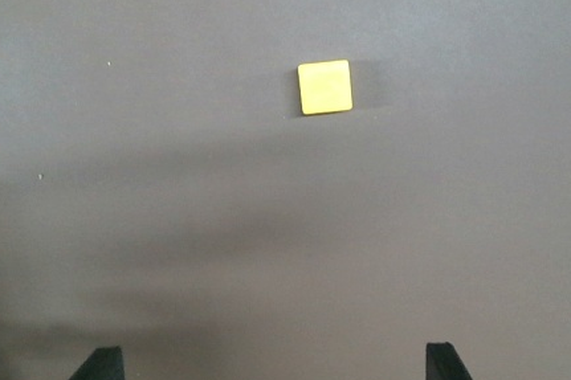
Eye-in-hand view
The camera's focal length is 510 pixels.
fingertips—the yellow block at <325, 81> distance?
381 mm
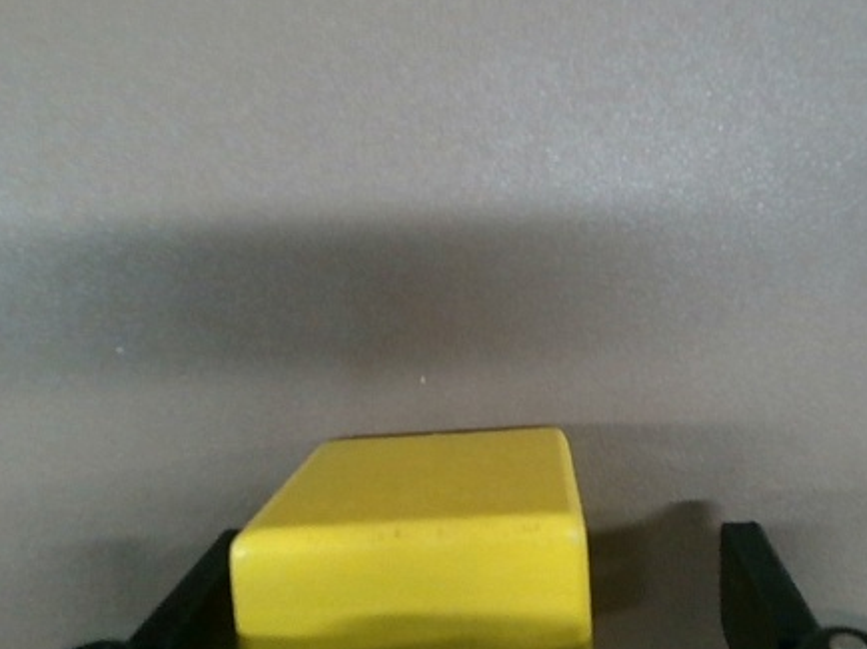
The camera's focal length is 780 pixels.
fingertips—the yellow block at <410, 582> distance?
58 mm
